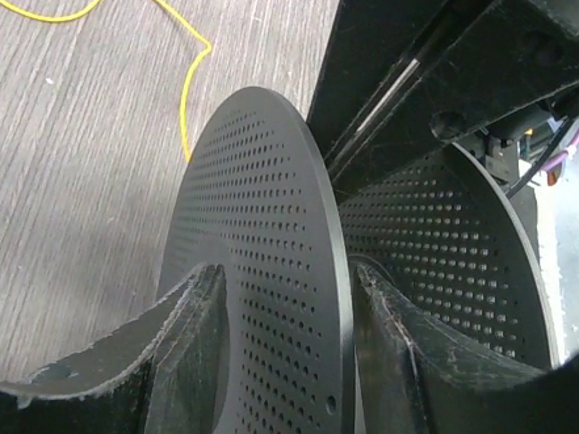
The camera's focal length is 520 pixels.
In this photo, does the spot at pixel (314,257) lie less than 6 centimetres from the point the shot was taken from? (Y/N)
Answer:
N.
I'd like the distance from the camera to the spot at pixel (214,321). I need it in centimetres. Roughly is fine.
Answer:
Close to 12 centimetres.
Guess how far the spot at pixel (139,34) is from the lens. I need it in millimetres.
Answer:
I'd estimate 343 millimetres.
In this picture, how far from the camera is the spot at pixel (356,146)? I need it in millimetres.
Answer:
Roughly 138 millimetres.
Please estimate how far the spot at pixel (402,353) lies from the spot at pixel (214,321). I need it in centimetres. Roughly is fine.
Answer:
About 5 centimetres, straight-line.
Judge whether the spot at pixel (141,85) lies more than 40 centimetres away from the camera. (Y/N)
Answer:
N.
